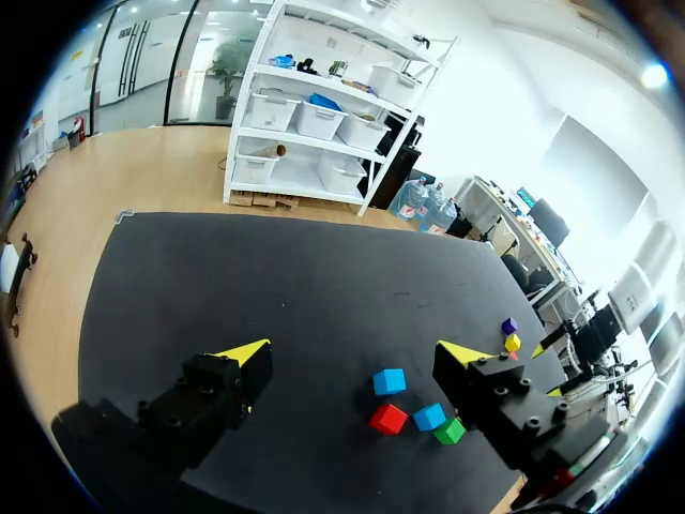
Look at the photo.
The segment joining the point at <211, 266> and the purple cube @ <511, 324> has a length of 653 millimetres.
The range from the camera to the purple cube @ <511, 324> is 456 millimetres.
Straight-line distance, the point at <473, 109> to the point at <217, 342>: 2839 millimetres.
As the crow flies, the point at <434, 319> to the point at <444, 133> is 2376 millimetres.
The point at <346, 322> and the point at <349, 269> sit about 108 millimetres from each other.
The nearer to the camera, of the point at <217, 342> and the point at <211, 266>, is the point at <217, 342>.
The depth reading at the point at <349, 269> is 397 millimetres.
